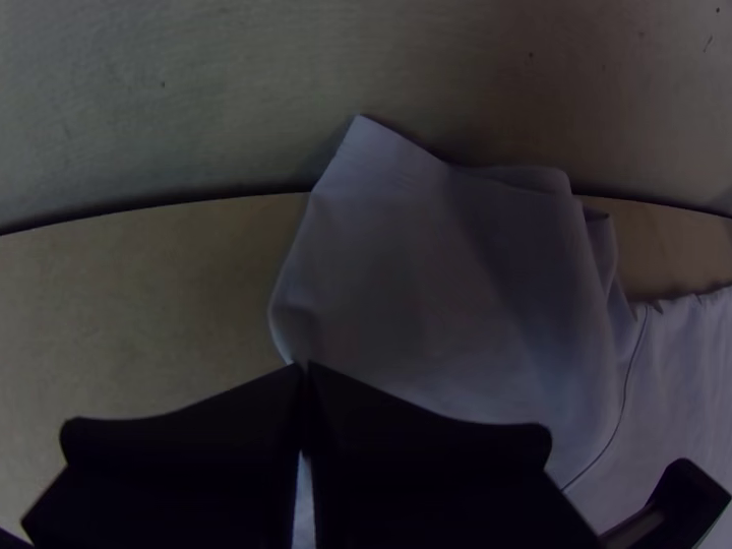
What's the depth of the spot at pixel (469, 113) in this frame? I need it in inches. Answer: It's roughly 5.6 in from the lens.
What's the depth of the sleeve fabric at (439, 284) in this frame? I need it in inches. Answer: It's roughly 5.6 in from the lens.
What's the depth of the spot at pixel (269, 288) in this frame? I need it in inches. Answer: It's roughly 5.3 in from the lens.
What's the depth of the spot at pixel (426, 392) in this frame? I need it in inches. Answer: It's roughly 5.1 in from the lens.
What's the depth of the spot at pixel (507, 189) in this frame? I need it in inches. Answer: It's roughly 6.3 in from the lens.
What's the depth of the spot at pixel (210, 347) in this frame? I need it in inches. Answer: It's roughly 4.9 in from the lens.
